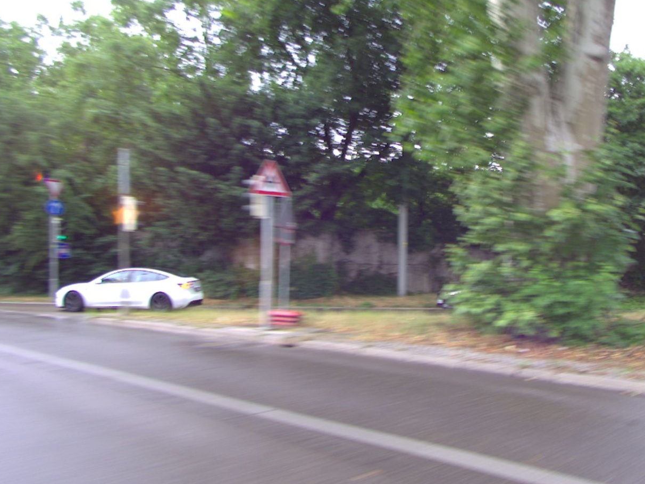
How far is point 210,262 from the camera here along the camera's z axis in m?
25.8

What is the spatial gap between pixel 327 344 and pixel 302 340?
22.9 inches

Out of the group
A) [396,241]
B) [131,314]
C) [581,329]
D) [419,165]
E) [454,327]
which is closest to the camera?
[581,329]

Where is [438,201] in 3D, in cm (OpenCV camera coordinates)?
(534, -176, 2408)

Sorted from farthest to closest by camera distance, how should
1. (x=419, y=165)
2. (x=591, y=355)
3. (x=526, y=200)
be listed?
(x=419, y=165) > (x=526, y=200) > (x=591, y=355)

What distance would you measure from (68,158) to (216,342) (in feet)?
59.6

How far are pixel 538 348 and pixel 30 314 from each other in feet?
46.7

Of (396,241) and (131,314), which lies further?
(396,241)

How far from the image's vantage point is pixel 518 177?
8.70 meters

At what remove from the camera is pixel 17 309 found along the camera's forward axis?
17473 mm

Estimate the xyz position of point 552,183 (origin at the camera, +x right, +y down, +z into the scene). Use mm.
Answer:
(4048, -989, 9107)

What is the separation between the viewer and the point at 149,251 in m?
26.3

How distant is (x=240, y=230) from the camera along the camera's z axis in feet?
67.2

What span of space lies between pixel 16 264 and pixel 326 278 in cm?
1343

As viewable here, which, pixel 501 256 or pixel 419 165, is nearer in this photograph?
pixel 501 256

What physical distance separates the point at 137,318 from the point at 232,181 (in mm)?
7510

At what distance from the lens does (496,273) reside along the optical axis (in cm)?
910

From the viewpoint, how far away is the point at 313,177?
65.2ft

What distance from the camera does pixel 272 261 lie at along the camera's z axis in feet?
68.1

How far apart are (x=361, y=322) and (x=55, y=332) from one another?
6723 millimetres

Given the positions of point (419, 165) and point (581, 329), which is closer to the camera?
point (581, 329)

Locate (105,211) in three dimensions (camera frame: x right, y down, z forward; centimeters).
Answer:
(-1017, -135, 2548)

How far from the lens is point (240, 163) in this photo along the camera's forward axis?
2083 centimetres
